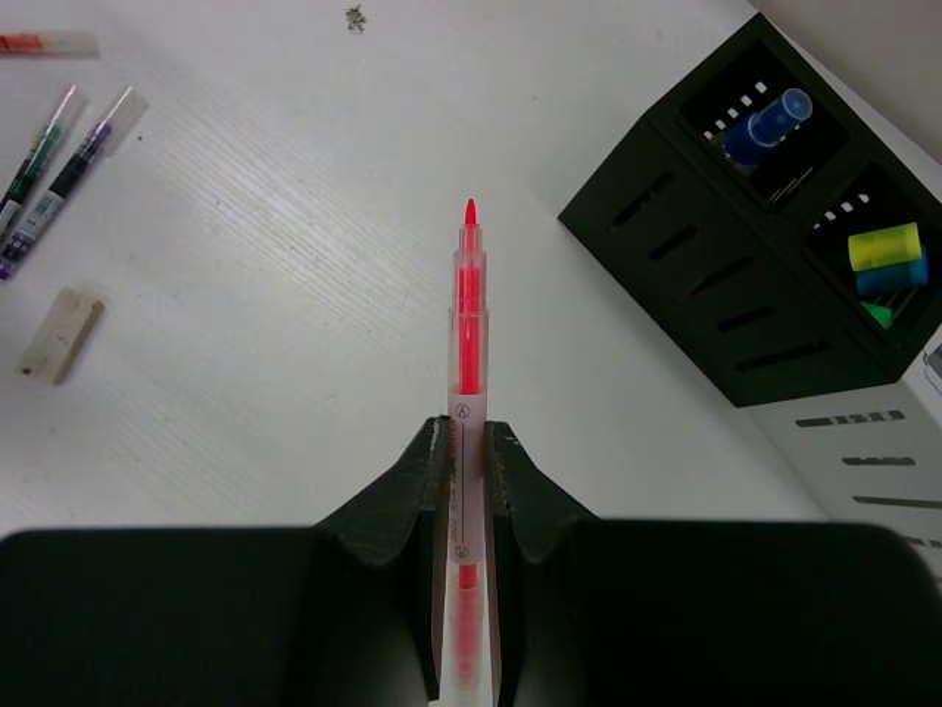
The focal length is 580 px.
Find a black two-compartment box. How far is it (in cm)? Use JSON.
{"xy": [730, 257], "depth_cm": 31.4}
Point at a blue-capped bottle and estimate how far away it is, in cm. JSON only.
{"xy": [757, 133], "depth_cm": 29.6}
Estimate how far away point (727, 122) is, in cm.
35.5
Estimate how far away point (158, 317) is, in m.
0.343
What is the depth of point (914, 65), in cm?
46.1
